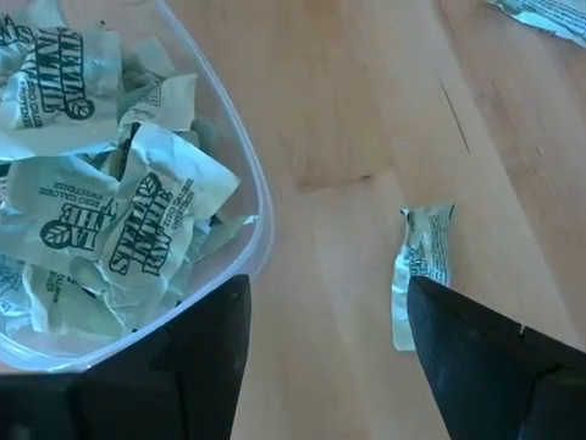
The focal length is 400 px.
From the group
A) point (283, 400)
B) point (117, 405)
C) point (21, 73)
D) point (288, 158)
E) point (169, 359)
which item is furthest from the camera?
point (288, 158)

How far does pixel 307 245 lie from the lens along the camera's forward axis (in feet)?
0.523

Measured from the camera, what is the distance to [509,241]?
16.0cm

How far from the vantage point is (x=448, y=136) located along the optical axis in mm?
172

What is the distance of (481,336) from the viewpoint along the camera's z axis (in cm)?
7.1

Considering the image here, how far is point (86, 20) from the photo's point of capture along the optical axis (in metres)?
0.187

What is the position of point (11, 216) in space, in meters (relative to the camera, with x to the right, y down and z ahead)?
(-0.081, -0.001, 0.114)

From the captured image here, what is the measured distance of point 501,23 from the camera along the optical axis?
187 millimetres

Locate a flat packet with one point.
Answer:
[420,269]

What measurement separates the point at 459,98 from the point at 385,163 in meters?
0.047

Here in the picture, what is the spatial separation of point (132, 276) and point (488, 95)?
0.543 feet

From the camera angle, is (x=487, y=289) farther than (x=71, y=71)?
Yes

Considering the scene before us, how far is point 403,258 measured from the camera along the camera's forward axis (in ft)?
0.495

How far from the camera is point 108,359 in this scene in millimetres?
62

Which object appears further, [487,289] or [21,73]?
[487,289]

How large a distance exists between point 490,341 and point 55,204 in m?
0.118

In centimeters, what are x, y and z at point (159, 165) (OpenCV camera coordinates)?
(-4.0, -1.6, 12.0)
